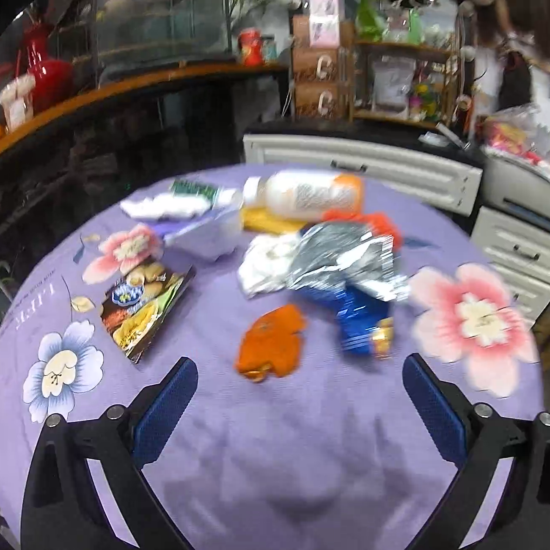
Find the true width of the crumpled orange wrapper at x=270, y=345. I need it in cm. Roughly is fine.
approximately 4 cm
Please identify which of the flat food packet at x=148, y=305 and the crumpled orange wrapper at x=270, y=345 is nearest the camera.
the crumpled orange wrapper
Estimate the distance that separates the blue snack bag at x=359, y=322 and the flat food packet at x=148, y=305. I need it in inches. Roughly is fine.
approximately 7 in
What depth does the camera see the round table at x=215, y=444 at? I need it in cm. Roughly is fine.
approximately 14 cm
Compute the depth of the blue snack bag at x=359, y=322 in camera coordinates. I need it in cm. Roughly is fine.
approximately 18 cm
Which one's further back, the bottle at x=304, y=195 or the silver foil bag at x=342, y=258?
the bottle
